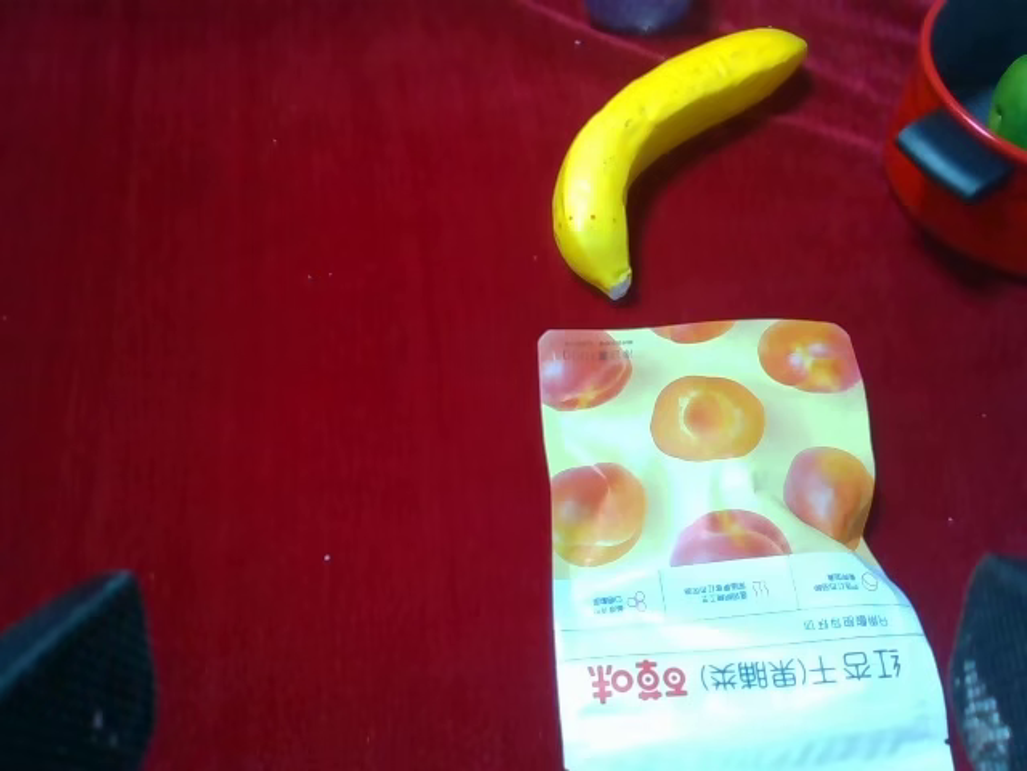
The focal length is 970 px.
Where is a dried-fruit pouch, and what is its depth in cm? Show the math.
Pixel: (735, 635)
Endpoints: (553, 561), (864, 543)
Size in the image = √((864 − 553)² + (561 − 543)²) = 312 px
Actual size ≈ 12.0 cm
Distance = focal length × actual size / size in the image = 970 × 12.0 / 312 = 37.3 cm
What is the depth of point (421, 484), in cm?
39.4
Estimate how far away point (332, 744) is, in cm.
34.2
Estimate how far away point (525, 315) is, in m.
0.438
